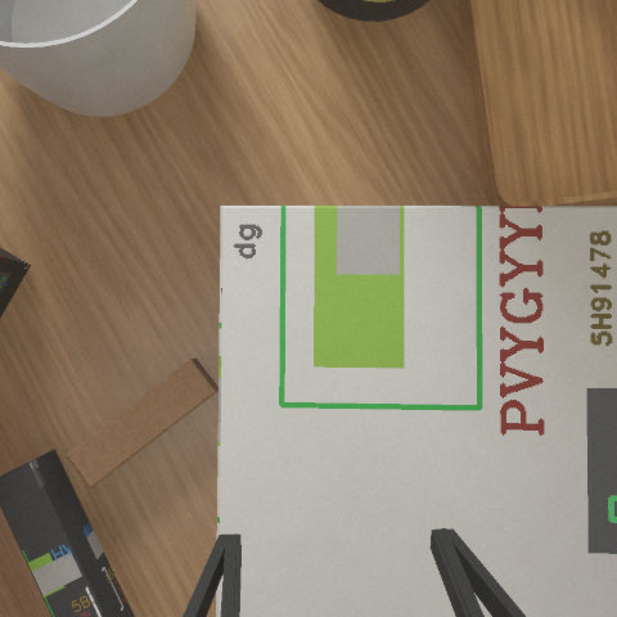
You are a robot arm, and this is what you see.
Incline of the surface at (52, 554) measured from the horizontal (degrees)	0 degrees
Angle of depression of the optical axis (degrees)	87 degrees
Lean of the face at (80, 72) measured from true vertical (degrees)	2 degrees
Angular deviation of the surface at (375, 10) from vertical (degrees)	0 degrees
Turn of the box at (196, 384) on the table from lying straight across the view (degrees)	38 degrees
